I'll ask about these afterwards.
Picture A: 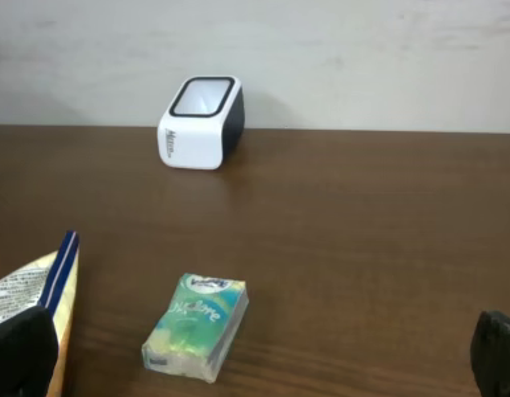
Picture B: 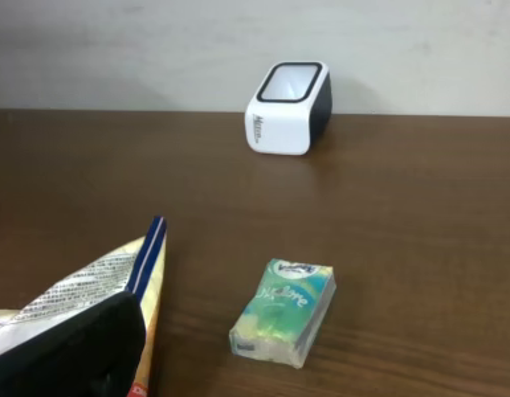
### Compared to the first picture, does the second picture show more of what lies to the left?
yes

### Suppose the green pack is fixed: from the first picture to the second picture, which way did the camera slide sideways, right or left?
left

